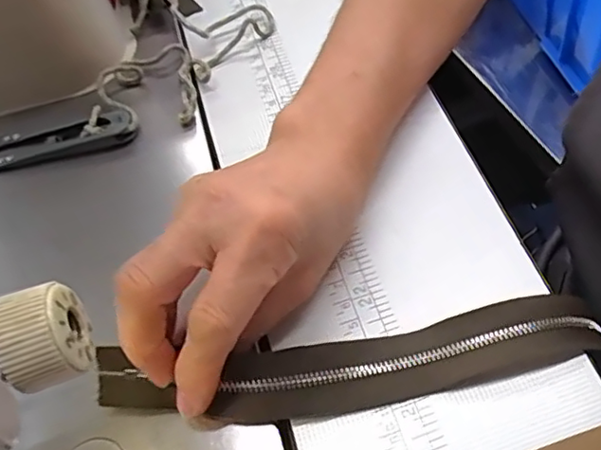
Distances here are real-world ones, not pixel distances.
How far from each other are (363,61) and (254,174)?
9.2 cm

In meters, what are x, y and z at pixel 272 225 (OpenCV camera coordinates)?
(-0.009, 0.000, 0.206)

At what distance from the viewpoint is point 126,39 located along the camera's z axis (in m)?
0.379

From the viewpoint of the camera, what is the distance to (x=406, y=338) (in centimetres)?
23.7

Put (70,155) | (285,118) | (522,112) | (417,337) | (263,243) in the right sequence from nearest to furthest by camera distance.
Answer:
(263,243), (417,337), (285,118), (70,155), (522,112)

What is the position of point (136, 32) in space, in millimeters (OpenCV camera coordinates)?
(-96, -115, 375)

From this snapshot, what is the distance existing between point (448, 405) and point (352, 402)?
0.123ft

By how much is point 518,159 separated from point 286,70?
0.946 m

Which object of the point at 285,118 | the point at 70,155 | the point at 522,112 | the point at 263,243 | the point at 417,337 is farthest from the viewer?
the point at 522,112

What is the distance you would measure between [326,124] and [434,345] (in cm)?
10.5

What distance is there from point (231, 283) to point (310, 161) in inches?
2.64

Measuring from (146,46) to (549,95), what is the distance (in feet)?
1.532

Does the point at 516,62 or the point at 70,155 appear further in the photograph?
the point at 516,62

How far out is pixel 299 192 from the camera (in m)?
0.221

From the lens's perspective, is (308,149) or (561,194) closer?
(308,149)

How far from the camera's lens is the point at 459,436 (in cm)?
21.6

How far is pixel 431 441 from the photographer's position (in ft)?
0.713

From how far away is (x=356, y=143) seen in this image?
26.3cm

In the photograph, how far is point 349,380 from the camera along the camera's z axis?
22.9 cm

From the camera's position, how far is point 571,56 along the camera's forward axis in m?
0.637

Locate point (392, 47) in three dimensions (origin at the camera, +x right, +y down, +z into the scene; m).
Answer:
(0.045, -0.086, 0.287)

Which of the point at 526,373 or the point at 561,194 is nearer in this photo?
the point at 526,373

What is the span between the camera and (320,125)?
0.860 ft
